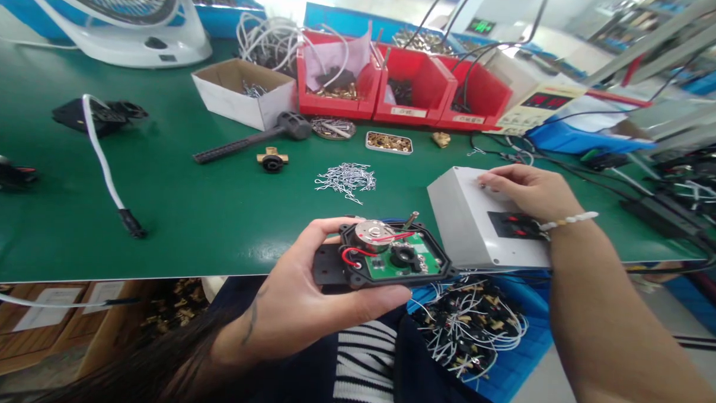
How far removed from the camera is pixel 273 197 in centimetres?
30.1

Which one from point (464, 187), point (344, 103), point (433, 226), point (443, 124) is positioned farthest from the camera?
point (443, 124)

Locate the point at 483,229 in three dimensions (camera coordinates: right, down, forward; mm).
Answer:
(159, 50, 256)

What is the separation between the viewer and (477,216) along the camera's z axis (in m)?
0.267

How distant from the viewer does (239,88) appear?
1.317ft

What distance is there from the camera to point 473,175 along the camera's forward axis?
1.037ft

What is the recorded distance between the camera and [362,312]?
9.2 centimetres

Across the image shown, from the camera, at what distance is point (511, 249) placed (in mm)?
244

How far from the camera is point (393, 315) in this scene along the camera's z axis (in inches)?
13.23

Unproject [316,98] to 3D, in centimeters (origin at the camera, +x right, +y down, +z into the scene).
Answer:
(-8.6, -26.9, 38.5)

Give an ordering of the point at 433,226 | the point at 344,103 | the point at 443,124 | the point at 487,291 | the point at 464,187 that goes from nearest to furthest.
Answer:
the point at 464,187
the point at 433,226
the point at 344,103
the point at 443,124
the point at 487,291

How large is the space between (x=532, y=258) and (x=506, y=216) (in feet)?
0.237

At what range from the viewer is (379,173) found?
376 millimetres

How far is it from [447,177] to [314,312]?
317mm

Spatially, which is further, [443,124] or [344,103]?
[443,124]

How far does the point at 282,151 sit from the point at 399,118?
0.288 m

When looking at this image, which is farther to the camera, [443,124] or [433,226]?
[443,124]

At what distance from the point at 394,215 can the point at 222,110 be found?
1.364 ft

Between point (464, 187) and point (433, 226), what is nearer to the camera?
point (464, 187)

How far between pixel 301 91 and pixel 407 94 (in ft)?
1.096

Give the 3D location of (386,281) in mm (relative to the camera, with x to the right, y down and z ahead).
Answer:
(15, 59, 100)

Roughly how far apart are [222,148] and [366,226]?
32.2 centimetres

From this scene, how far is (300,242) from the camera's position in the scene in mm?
124
